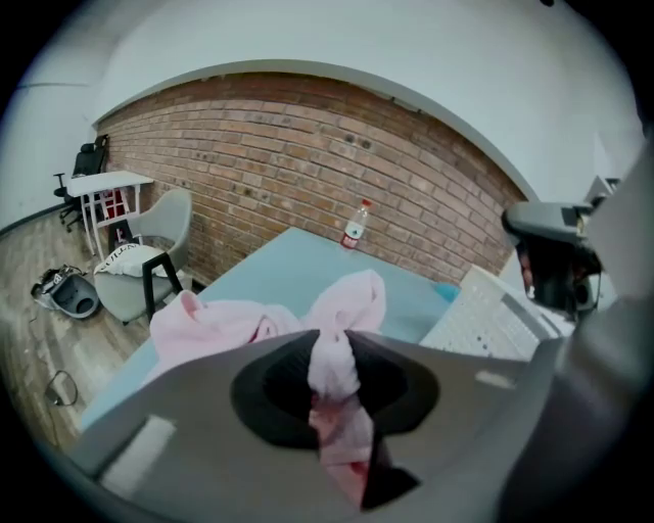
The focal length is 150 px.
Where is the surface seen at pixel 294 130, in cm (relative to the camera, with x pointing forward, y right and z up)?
(54.2, -14.1, 53.1)

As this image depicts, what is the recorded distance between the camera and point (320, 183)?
0.621 m

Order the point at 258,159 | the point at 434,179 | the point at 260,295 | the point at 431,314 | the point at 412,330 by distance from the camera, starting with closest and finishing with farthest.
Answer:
the point at 260,295, the point at 412,330, the point at 431,314, the point at 434,179, the point at 258,159

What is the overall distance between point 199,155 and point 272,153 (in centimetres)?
46.6

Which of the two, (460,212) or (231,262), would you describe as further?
(231,262)

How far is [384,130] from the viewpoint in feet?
1.652

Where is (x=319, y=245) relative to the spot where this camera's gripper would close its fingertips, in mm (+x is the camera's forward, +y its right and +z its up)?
(504, -43, 90)

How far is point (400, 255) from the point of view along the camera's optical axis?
698mm

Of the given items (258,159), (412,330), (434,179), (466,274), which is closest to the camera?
(412,330)

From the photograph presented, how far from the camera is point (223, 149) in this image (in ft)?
1.943

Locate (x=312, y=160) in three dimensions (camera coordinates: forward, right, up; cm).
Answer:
(58.8, -6.7, 39.6)

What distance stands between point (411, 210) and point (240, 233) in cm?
84.9

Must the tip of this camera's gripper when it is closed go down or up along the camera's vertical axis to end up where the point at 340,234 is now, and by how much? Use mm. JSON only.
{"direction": "up", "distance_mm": 146}

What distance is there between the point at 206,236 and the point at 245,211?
348 mm

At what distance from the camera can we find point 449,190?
21.76 inches

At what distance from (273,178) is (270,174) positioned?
0.024m

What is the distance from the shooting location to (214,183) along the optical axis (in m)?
0.663

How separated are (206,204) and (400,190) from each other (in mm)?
995

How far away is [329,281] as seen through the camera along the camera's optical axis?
42.9cm

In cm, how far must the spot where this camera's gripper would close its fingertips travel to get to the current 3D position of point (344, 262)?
46.1

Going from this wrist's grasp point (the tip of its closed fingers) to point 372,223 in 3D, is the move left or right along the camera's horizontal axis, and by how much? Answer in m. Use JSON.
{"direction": "right", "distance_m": 0.189}

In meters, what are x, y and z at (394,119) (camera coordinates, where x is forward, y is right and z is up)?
(0.477, 0.274, 0.556)

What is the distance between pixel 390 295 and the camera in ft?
1.541

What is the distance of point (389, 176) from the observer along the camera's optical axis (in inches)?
22.62

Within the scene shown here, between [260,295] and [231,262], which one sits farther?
[231,262]

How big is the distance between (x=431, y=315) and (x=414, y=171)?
56.7 centimetres
